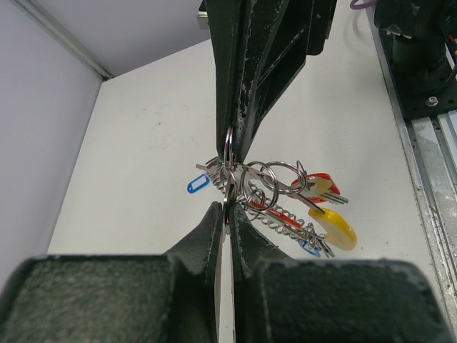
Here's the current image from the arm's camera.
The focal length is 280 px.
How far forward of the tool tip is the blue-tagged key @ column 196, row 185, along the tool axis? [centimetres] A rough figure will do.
22 centimetres

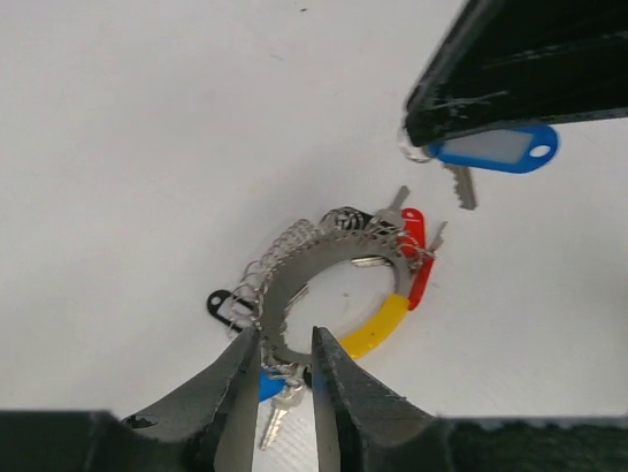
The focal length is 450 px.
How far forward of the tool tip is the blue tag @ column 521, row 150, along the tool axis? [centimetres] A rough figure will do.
7 centimetres

